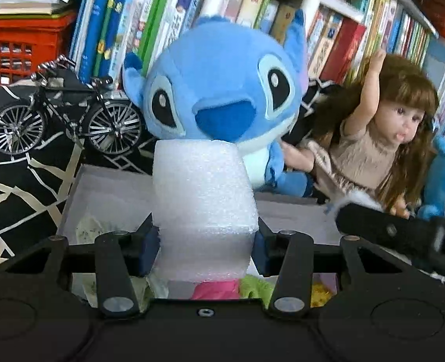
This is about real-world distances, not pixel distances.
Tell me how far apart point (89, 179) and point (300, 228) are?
0.733 ft

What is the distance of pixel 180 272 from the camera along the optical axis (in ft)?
0.422

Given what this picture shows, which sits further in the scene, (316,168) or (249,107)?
(316,168)

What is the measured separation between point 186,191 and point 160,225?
0.064 feet

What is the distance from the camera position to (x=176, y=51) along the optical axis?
8.78 inches

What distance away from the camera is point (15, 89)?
0.759ft

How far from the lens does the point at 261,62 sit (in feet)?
0.723

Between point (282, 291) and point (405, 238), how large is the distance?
0.277 ft

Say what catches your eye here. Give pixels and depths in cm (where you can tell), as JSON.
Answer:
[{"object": "model bicycle", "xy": [66, 114], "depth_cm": 27.8}, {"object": "long-haired doll", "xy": [379, 136], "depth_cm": 34.5}, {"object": "white open box", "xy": [105, 194], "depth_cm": 25.2}, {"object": "white foam block", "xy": [203, 208], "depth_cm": 12.3}, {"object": "patterned cloth", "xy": [92, 229]}]

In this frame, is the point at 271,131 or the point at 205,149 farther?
the point at 271,131

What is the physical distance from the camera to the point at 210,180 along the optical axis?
0.134 meters

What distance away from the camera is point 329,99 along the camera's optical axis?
14.55 inches

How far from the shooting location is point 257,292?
6.73 inches

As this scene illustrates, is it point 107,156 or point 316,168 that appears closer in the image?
point 107,156

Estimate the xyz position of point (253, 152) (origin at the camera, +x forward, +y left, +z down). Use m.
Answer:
(0.276, -0.029, -0.027)

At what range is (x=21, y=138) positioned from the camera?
9.93 inches

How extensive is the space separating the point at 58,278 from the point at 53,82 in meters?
0.259

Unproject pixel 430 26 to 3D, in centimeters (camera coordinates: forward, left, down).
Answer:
(38.3, -39.6, -27.1)
